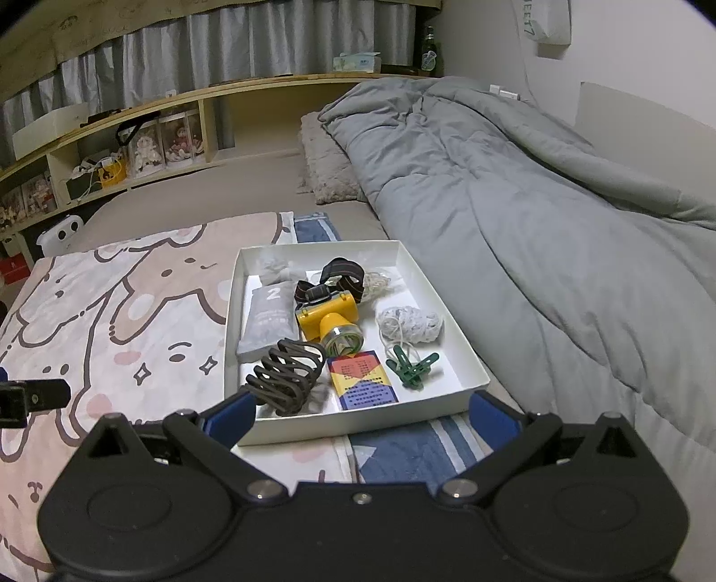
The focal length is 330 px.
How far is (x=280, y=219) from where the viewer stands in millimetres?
664

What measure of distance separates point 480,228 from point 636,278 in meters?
0.240

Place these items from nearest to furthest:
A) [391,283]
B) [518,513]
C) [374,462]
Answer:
[518,513] < [374,462] < [391,283]

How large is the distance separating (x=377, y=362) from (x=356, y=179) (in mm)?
595

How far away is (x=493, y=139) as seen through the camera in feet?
2.173

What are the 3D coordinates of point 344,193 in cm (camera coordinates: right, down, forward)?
(-5.6, -30.1, 82.0)

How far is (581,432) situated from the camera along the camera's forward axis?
7.3 centimetres

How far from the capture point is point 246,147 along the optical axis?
1182mm

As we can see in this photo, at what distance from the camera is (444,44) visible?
1.093 m

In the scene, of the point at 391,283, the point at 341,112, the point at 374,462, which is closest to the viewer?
the point at 374,462

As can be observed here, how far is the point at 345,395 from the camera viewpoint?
0.334 m

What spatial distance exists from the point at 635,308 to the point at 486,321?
0.185 metres

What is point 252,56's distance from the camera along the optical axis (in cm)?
103.0

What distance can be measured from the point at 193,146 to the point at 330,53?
697 millimetres

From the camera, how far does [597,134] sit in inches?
24.63

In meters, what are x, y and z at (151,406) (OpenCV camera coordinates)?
(-0.258, 0.115, 0.328)

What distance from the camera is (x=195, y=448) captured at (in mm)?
65

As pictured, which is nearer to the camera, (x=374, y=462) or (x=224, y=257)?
(x=374, y=462)

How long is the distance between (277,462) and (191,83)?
1.489m

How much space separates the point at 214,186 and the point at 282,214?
0.386 metres

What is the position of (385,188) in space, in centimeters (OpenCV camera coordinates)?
(4.0, -25.6, 66.4)

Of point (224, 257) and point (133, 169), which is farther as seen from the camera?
point (133, 169)

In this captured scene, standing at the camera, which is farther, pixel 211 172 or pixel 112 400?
pixel 211 172
